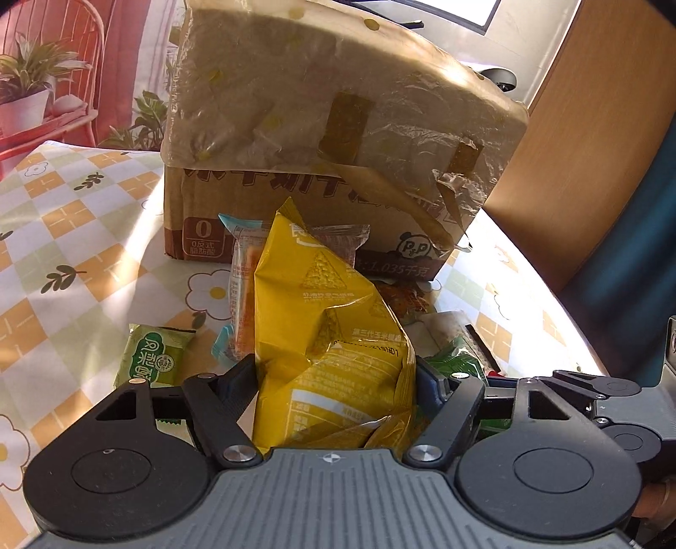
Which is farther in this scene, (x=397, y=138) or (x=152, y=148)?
(x=152, y=148)

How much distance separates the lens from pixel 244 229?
205 mm

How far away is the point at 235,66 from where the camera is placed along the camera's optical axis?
15.4cm

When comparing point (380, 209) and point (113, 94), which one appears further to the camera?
point (113, 94)

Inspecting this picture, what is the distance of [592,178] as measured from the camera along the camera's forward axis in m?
0.454

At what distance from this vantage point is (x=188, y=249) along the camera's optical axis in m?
0.252

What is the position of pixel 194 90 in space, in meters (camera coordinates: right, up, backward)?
(-0.087, 0.124, -0.159)

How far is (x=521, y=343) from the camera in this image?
0.334 metres

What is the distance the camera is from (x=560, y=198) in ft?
1.712

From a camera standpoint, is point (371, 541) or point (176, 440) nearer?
point (371, 541)

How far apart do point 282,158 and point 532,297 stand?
1.390ft

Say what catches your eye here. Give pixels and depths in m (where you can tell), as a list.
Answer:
- taped cardboard box (338,139): 0.206 m
- yellow chip bag (325,338): 0.125 m
- orange-filled clear pack (241,292)
- green pastry pack (156,355): 0.182 m
- wooden panel (562,161): 0.489 m
- checkered tablecloth (76,237): 0.237 m

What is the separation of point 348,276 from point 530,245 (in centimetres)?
64.2

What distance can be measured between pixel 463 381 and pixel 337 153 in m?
0.178

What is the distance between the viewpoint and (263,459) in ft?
0.198

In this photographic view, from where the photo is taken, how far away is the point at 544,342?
35.1cm

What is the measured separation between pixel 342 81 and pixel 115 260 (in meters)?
0.241

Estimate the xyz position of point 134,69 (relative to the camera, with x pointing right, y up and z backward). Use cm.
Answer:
(-50.8, 55.7, -54.8)
